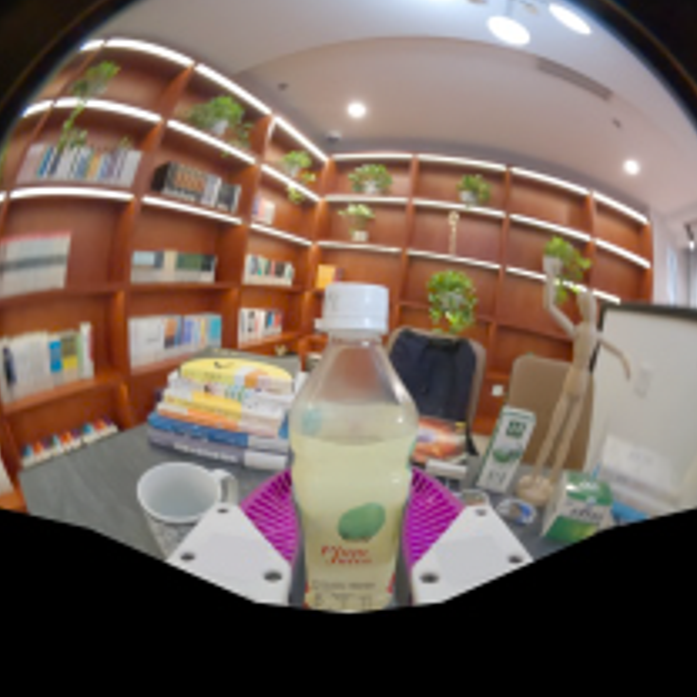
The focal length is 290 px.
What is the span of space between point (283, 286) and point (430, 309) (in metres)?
1.184

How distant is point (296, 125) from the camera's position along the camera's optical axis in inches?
71.77

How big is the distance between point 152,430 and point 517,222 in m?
2.523

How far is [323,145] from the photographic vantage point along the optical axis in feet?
7.164

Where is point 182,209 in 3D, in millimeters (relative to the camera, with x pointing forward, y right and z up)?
(1243, -886, 739)

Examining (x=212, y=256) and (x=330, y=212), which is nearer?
(x=212, y=256)

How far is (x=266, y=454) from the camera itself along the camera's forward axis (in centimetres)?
38.8

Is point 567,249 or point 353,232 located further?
point 353,232

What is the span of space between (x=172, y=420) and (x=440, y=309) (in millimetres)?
1996

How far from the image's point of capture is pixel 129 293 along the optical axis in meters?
1.029

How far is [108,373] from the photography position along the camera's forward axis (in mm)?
1049

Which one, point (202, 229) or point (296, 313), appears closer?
point (202, 229)

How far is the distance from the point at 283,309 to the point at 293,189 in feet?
3.558

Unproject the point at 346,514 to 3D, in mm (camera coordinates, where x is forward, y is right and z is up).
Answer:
(95, -1, -61)

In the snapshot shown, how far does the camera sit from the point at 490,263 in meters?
2.013

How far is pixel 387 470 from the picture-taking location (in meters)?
0.095

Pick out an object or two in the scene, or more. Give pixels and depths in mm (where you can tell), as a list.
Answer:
- shelves [149,182]
- bottle [350,450]: 93 mm

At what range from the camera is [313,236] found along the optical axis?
7.975 ft
